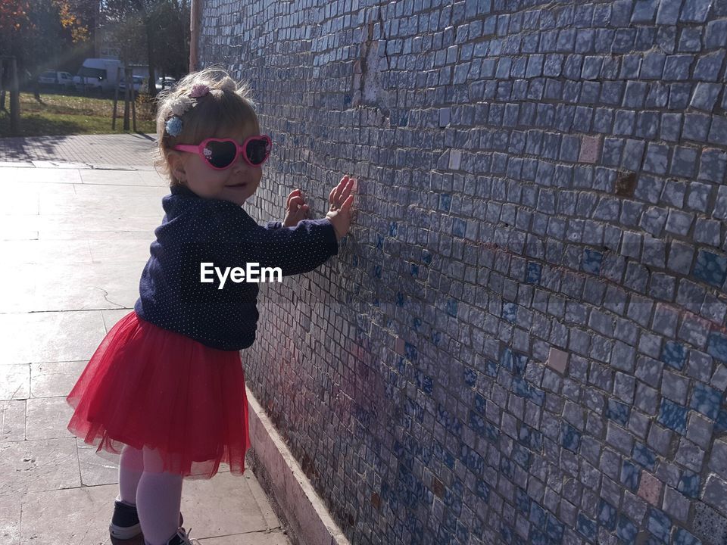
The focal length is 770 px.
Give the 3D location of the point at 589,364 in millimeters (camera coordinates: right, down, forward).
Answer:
(480, 196, 1659)

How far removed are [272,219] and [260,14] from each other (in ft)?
3.24

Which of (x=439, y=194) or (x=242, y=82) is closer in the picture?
(x=439, y=194)

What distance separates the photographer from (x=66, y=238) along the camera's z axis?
332 inches

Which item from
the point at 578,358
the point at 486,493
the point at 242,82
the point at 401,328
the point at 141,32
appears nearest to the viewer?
the point at 578,358

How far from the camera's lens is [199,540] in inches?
127

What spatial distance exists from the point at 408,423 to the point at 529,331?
0.72m

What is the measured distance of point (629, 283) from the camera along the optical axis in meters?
1.54

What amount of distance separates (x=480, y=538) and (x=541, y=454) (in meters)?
0.39

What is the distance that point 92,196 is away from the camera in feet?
36.9

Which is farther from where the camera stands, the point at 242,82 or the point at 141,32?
the point at 141,32

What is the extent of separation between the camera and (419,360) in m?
2.35

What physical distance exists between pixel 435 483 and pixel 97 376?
132cm

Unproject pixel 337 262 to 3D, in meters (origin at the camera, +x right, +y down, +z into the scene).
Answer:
(-0.10, -0.04, 2.95)

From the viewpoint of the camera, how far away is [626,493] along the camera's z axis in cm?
158

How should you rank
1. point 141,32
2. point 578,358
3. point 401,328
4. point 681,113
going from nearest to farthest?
1. point 681,113
2. point 578,358
3. point 401,328
4. point 141,32

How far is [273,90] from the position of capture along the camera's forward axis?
358cm

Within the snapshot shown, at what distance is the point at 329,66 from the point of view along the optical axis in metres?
2.92

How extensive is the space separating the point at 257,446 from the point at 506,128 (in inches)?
96.8

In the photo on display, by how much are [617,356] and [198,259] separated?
1.44 meters

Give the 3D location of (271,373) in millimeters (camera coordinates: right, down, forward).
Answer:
(-463, 508, 3836)

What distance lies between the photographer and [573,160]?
169cm

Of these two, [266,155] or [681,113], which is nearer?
[681,113]
